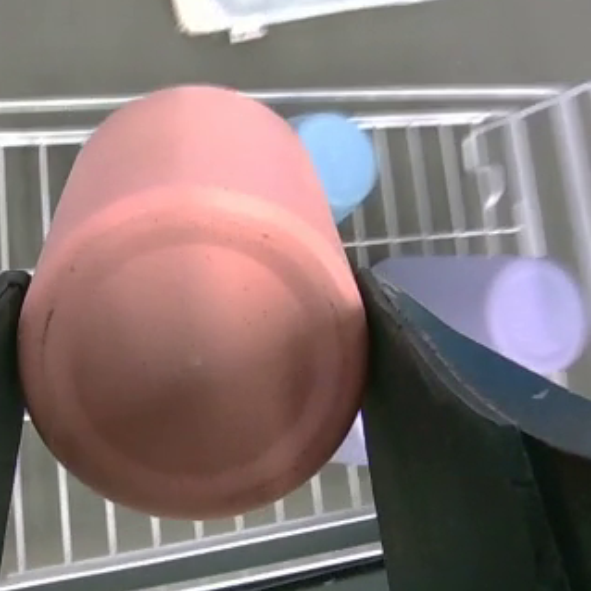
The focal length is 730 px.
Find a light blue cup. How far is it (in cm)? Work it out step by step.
Pixel: (341, 152)
Edge pixels: (322, 113), (362, 201)
Span in the image = sqrt((362 - 322)^2 + (201 - 113)^2) = 97 px
Actual span ≈ 5.1 cm
Distance from the camera = focal length * actual span / span in the image = 730 * 5.1 / 97 = 38.4 cm
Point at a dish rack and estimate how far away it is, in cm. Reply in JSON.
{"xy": [490, 167], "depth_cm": 58.3}
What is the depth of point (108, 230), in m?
0.116
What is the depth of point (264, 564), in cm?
44.1
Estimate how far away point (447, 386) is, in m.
0.087
